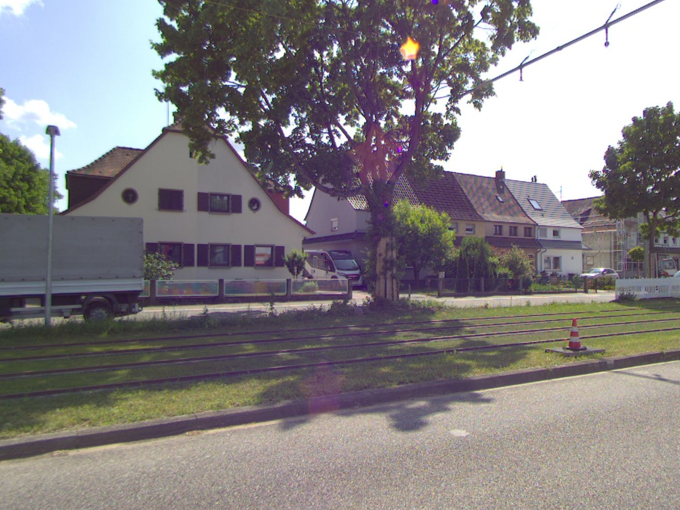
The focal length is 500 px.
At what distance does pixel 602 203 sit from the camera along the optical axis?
2685 centimetres

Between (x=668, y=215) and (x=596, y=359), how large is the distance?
23134 mm

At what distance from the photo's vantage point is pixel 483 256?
30.4 m

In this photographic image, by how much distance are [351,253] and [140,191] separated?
585 inches

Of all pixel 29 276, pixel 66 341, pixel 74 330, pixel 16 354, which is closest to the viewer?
pixel 16 354

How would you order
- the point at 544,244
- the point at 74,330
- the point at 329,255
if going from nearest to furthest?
the point at 74,330, the point at 329,255, the point at 544,244

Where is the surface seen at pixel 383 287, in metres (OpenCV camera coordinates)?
(1.55, 1.11, 17.76)

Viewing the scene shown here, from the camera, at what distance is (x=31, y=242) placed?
1282 cm

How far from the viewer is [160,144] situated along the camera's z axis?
27559mm

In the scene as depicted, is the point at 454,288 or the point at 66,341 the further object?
the point at 454,288

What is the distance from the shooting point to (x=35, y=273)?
42.0ft

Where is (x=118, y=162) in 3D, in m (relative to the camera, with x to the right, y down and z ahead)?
(-12.36, -4.94, 29.10)

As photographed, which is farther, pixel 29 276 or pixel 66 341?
pixel 29 276

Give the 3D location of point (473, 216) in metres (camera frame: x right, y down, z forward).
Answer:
(11.48, -3.22, 42.75)

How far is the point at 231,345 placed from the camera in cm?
976

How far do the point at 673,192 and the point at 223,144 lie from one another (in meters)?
24.0

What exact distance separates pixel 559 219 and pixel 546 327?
39.9 m

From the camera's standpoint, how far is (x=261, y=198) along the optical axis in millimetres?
30028

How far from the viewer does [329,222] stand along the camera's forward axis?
135ft

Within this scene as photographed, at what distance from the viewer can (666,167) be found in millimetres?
25954

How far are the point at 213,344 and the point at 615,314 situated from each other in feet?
40.7

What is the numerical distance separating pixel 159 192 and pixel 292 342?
1992cm

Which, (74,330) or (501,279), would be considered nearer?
(74,330)
